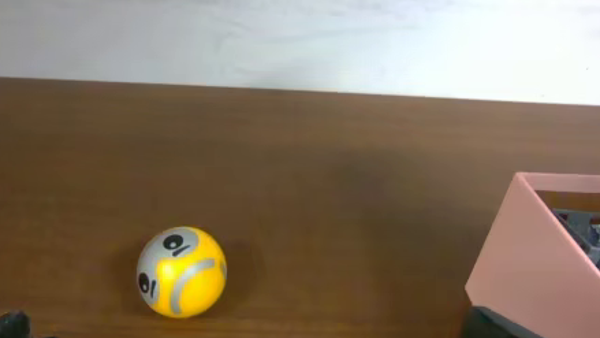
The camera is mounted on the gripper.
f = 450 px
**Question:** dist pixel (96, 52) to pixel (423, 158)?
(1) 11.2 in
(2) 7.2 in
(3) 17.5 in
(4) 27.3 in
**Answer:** 3

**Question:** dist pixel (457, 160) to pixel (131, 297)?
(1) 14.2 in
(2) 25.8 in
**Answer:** 1

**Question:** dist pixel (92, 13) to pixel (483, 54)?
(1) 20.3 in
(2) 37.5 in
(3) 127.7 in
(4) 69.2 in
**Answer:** 1

